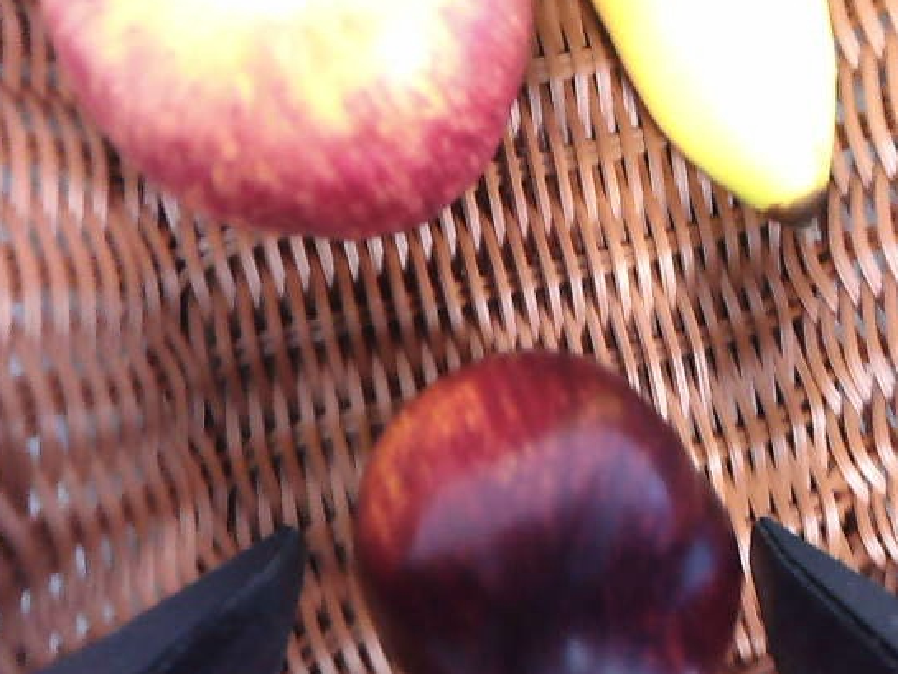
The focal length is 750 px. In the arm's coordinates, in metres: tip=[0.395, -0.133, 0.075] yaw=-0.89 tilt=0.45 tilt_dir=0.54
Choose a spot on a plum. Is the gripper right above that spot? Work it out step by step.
Plum: at (541, 542)
Spot straight below the gripper: (535, 543)
Offset right in the image ≈ -0.001 m
Offset up in the image ≈ 0.003 m
Image right, in the arm's axes = (cos(yaw), sin(yaw)) = (cos(-0.89), sin(-0.89)) = (0.629, -0.777)
Image up, in the arm's axes = (-sin(yaw), cos(yaw)) = (0.777, 0.629)
Move = offset right * image right + offset up * image up = -0.001 * (0.629, -0.777) + 0.003 * (0.777, 0.629) = (0.002, 0.003) m
New position = tip + move = (0.395, -0.133) + (0.002, 0.003) = (0.397, -0.130) m
Length of the move = sqrt(0.002^2 + 0.003^2) = 0.004 m
Lined up (within 0.02 m)? 0.004 < 0.02, so yes
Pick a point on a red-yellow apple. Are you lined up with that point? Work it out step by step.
Red-yellow apple: at (287, 83)
Spot straight below the gripper: (535, 543)
Offset right in the image ≈ -0.034 m
Offset up in the image ≈ 0.062 m
Image right, in the arm's axes = (cos(yaw), sin(yaw)) = (cos(-0.89), sin(-0.89)) = (0.629, -0.777)
Image up, in the arm's axes = (-sin(yaw), cos(yaw)) = (0.777, 0.629)
Move = offset right * image right + offset up * image up = -0.034 * (0.629, -0.777) + 0.062 * (0.777, 0.629) = (0.027, 0.065) m
New position = tip + move = (0.395, -0.133) + (0.027, 0.065) = (0.422, -0.068) m
Length of the move = sqrt(0.027^2 + 0.065^2) = 0.070 m
Lined up (within 0.02 m)? 0.070 >= 0.02, so no
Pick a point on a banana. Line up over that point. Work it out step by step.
Banana: at (715, 66)
Spot straight below the gripper: (535, 543)
Offset right in the image ≈ 0.031 m
Offset up in the image ≈ 0.081 m
Image right, in the arm's axes = (cos(yaw), sin(yaw)) = (cos(-0.89), sin(-0.89)) = (0.629, -0.777)
Image up, in the arm's axes = (-sin(yaw), cos(yaw)) = (0.777, 0.629)
Move = offset right * image right + offset up * image up = 0.031 * (0.629, -0.777) + 0.081 * (0.777, 0.629) = (0.082, 0.027) m
New position = tip + move = (0.395, -0.133) + (0.082, 0.027) = (0.477, -0.106) m
Length of the move = sqrt(0.082^2 + 0.027^2) = 0.086 m
Already lined up (within 0.02 m)? 0.086 >= 0.02, so no
